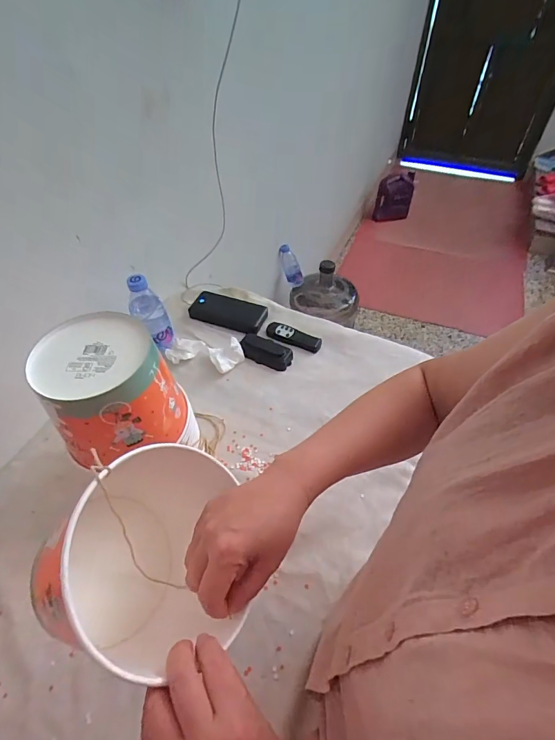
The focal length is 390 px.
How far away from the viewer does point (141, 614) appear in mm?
378

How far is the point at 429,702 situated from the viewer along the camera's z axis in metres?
0.200

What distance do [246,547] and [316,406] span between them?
399 millimetres

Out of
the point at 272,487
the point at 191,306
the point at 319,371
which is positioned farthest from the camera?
the point at 191,306

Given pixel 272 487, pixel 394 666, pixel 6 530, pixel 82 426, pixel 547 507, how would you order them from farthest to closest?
pixel 6 530
pixel 82 426
pixel 272 487
pixel 394 666
pixel 547 507

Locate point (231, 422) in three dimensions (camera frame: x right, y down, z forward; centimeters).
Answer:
(-7.7, 8.8, 64.9)

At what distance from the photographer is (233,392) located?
69.0 centimetres

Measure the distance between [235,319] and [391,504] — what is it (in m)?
0.453

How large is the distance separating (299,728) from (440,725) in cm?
29.6

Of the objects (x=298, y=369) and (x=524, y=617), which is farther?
(x=298, y=369)

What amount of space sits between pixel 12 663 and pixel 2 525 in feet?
0.558

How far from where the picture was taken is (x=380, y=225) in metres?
2.690

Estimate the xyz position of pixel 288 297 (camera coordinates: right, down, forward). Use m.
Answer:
(0.046, -0.293, 1.567)

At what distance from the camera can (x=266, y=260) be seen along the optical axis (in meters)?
1.459

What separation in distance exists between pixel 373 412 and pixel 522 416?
15.2 centimetres

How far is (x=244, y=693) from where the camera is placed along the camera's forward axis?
251mm

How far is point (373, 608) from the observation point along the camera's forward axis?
1.000 feet

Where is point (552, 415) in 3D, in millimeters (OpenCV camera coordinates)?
(163, 27, 228)

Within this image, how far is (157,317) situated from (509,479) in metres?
0.630

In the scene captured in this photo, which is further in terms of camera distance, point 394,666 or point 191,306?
point 191,306

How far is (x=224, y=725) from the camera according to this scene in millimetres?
232

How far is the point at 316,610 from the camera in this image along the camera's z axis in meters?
0.469

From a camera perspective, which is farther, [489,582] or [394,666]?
[394,666]
